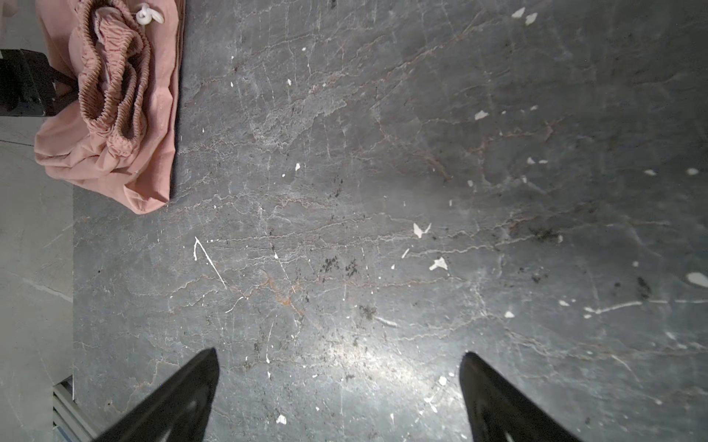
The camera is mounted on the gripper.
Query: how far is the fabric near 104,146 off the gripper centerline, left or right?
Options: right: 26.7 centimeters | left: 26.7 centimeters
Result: left: 26.7 centimeters
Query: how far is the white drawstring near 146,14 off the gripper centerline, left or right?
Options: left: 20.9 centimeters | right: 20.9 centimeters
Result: left: 20.9 centimeters
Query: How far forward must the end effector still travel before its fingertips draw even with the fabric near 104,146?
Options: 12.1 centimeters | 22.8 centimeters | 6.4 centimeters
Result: 22.8 centimeters
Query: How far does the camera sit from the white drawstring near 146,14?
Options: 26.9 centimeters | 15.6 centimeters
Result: 26.9 centimeters
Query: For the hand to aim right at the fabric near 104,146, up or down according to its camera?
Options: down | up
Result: up
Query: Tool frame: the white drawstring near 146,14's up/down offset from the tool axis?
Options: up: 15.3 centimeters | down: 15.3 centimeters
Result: up: 15.3 centimeters
